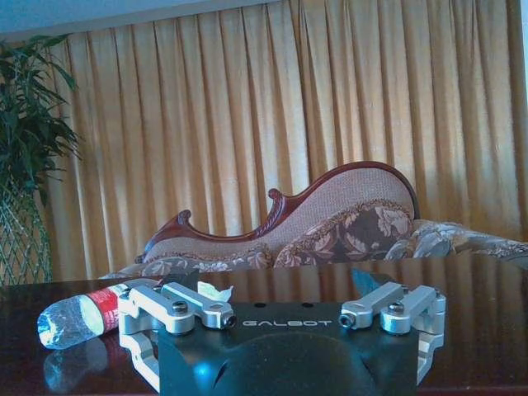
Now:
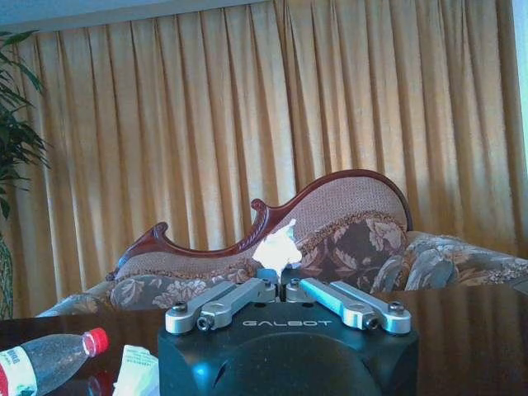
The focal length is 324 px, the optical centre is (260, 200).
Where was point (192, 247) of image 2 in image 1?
[212, 233]
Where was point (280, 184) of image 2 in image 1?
[295, 175]
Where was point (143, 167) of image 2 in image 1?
[165, 160]
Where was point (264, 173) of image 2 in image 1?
[279, 165]
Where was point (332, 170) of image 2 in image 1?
[344, 162]
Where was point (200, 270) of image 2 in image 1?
[221, 253]
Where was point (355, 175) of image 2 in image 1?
[365, 166]
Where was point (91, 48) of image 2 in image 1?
[117, 47]
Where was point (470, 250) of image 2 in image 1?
[470, 234]
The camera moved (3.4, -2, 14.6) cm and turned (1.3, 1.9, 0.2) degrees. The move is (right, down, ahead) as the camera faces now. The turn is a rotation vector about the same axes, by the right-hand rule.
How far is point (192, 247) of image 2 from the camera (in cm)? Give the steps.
Same point in image 1: (212, 233)
Lens distortion: small
Corrected for the turn = (212, 233) rotated by (-1.3, -1.9, -0.2) degrees = (201, 241)
Parallax in x = 201 − 192 = 9 px, too small to triangulate
Depth by eye ≈ 234.4 cm
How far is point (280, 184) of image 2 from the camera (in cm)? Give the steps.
Same point in image 1: (295, 175)
Lens distortion: small
Corrected for the turn = (295, 175) rotated by (-1.3, -1.9, -0.2) degrees = (284, 182)
Parallax in x = 284 − 280 = 4 px, too small to triangulate
Depth by eye ≈ 228.6 cm
